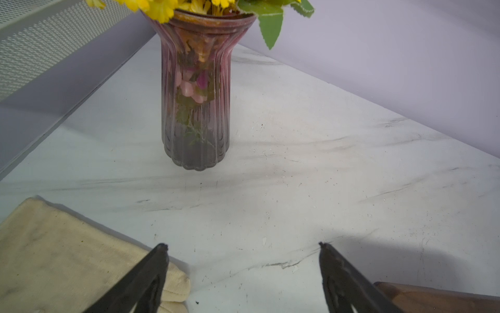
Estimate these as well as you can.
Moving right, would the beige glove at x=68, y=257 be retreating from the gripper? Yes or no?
no
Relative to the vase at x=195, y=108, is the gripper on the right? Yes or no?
yes
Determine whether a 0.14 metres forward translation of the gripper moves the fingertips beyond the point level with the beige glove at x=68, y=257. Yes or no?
yes
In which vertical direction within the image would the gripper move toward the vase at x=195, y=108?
up
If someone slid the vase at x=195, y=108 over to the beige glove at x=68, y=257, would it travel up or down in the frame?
down
